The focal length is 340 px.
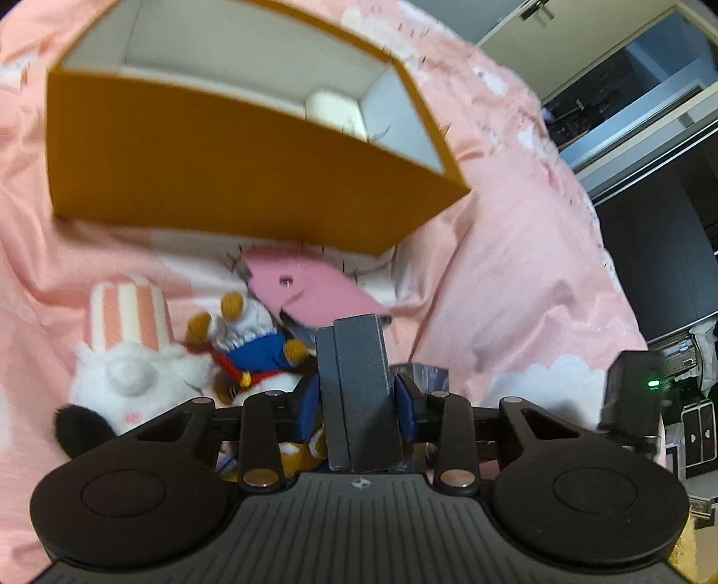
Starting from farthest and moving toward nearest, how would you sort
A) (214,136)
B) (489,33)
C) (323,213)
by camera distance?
1. (489,33)
2. (323,213)
3. (214,136)

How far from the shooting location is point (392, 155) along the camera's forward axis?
19.7cm

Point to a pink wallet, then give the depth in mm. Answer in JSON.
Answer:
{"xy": [310, 292], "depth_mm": 227}

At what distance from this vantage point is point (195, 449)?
6.8 centimetres

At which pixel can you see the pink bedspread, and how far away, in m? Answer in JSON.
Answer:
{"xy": [515, 279], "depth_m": 0.293}

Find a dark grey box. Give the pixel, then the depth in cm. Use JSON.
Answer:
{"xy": [359, 386], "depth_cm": 14.2}

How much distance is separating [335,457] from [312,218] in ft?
0.564

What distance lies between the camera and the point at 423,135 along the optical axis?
29.1cm

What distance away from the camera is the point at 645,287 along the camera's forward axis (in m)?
1.276

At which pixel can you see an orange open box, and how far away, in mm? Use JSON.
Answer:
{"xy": [234, 175], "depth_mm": 180}

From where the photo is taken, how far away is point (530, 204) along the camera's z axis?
12.91 inches

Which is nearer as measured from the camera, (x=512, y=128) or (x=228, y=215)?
(x=228, y=215)

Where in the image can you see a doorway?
[650, 112]

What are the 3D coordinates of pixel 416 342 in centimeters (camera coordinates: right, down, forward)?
(5.1, 3.9, 30.4)

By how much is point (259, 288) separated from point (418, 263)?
16.0 cm

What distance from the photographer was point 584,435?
0.066 metres

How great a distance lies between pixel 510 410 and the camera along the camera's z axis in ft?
0.287

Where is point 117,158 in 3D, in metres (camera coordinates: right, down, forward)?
(-0.133, -0.077, 0.134)

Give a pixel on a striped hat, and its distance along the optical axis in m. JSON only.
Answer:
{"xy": [129, 316], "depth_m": 0.138}

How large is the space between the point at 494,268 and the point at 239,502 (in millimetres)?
293

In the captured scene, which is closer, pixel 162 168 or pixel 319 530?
pixel 319 530

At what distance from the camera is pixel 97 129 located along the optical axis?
11.1 centimetres

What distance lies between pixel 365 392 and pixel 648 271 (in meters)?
1.891
